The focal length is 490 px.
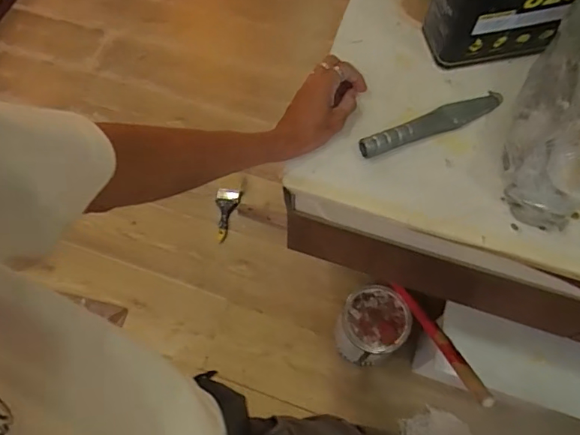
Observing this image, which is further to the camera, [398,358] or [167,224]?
[167,224]

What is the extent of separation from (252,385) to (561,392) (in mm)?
712

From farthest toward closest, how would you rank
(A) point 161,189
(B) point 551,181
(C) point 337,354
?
(C) point 337,354 → (B) point 551,181 → (A) point 161,189

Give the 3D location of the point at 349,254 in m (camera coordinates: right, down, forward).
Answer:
(0.090, 0.057, 0.747)

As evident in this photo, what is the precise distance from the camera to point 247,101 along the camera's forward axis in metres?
1.817

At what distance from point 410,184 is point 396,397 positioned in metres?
0.834

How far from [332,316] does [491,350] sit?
17.23 inches

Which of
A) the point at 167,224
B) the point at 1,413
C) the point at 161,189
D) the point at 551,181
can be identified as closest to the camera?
the point at 1,413

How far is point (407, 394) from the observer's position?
4.132 feet

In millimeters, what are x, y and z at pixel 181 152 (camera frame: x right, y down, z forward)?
(-108, -64, 481)

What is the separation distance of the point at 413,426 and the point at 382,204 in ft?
2.829

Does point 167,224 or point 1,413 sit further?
point 167,224

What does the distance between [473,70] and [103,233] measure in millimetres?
1116

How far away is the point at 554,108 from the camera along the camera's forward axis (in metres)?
0.568

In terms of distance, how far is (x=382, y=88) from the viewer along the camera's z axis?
2.177ft

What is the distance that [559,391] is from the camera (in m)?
0.973

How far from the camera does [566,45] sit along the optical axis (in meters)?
0.580

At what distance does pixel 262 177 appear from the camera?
5.063 ft

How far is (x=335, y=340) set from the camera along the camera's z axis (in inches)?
51.69

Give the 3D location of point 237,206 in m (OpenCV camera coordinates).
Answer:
(-0.160, -0.033, 1.472)

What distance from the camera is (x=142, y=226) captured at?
1447 millimetres

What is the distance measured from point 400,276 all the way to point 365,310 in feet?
1.339
